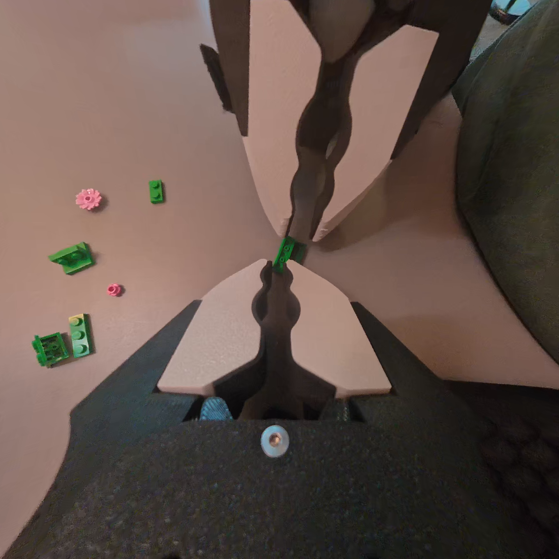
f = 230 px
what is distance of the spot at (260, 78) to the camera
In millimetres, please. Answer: 89 mm
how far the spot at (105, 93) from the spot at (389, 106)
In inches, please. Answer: 8.3 in
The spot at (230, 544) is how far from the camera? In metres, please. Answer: 0.037 m
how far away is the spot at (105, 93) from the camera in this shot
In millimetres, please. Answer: 180 mm
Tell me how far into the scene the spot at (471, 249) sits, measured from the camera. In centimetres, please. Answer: 16.7 cm
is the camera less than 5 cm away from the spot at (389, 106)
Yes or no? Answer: no
